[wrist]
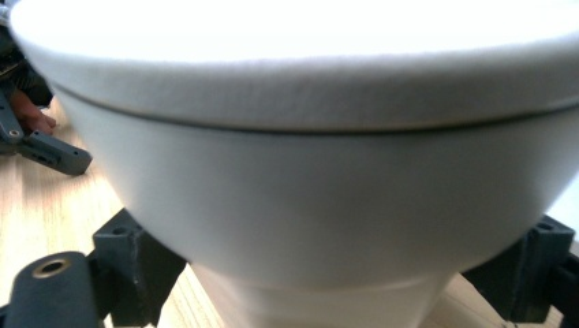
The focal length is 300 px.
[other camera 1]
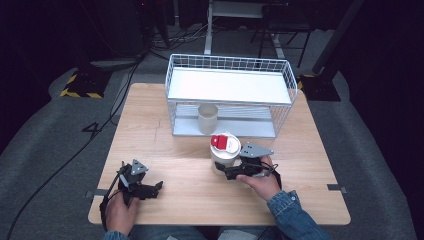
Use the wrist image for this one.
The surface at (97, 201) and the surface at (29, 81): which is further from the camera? I think the surface at (29, 81).
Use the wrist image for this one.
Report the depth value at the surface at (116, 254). That's 2.5 in.
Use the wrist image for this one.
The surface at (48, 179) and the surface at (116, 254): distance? Around 9.0 in.
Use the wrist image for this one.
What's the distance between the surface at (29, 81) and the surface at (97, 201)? ~5.4 in
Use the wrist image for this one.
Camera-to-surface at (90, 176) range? About 9.2 in from the camera.
